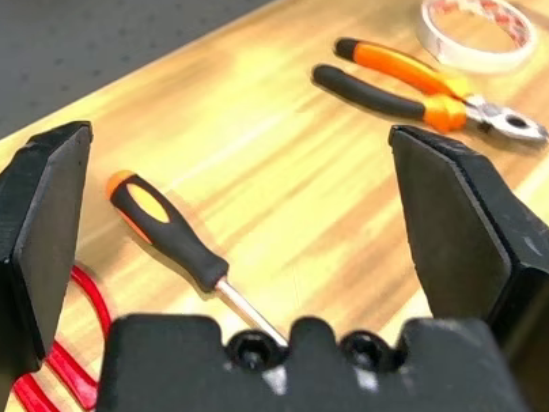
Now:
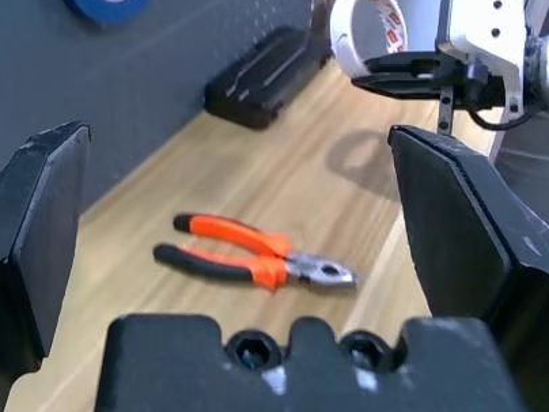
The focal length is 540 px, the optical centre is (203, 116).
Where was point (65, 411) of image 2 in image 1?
[205, 186]
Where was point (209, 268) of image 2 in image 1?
[374, 96]
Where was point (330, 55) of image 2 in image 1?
out of view
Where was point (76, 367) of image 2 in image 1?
[220, 152]
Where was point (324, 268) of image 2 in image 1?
[510, 119]
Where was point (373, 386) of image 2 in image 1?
on the gripper
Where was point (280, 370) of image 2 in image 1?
on the gripper
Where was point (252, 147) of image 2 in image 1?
out of view
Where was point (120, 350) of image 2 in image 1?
on the gripper
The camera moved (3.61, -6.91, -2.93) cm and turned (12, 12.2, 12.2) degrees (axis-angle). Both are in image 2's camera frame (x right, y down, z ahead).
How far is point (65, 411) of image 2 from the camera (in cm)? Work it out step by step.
Same point in image 1: (205, 186)
Lens distortion: small
Corrected for the turn = (205, 186) rotated by (-12, -12.2, -12.2) degrees = (115, 319)
Disparity in y = 319 - 411 = -92 px
Pixels from centre = 319 - 116 = 203 px
Depth = (focal length × move down - pixels from centre × move ahead) / disparity = (540 × (-6.91) - 203 × (-2.93)) / (-92) = (-3731.4 - (-594.79)) / (-92) = -3136.61 / (-92) = 34.1 cm
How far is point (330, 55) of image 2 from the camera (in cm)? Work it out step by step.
Same point in image 1: out of view, so can't triangulate
Depth ≈ 70.2 cm
